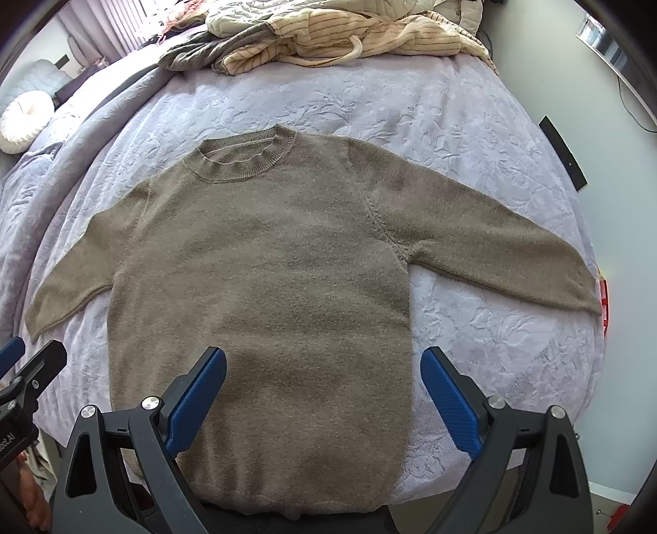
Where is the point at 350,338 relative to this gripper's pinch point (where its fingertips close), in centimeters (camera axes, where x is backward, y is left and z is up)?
(-12.3, -2.7, -2.3)

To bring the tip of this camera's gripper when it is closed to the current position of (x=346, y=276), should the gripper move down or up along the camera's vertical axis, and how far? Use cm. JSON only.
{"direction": "up", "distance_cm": 4.0}

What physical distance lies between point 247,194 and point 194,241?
0.309ft

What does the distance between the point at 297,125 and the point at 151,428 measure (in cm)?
39.3

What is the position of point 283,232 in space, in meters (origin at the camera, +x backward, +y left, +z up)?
(-0.292, 0.046, 0.055)

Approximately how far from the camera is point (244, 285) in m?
0.274

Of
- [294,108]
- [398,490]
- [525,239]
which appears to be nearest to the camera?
[398,490]

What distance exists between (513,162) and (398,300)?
1.018 ft

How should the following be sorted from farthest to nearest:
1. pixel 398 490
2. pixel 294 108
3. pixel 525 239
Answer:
pixel 294 108 → pixel 525 239 → pixel 398 490

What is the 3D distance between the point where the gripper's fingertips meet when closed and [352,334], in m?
0.129

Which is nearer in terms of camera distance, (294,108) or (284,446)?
(284,446)

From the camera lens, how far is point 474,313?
0.251 metres

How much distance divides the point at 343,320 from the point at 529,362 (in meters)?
0.248

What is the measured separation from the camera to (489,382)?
22.8 cm

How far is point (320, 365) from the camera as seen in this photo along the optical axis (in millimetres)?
243

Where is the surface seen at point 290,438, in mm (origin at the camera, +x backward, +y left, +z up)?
(-222, 33, -162)

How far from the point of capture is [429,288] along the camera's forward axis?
0.267 metres

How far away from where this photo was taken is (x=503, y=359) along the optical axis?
9.15 inches

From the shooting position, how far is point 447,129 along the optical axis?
0.320 metres

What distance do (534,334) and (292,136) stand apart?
0.426 m

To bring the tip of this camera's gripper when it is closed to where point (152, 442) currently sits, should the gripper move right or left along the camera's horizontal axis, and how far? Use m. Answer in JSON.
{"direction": "left", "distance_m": 0.055}

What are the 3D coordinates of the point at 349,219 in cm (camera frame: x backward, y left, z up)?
(-29.3, -3.2, 7.1)

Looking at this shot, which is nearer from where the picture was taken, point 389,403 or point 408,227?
point 389,403

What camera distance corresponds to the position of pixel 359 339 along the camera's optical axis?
251 millimetres

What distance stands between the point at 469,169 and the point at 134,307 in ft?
1.688

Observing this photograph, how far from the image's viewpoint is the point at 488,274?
0.257 metres

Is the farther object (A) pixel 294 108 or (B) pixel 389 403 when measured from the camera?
(A) pixel 294 108
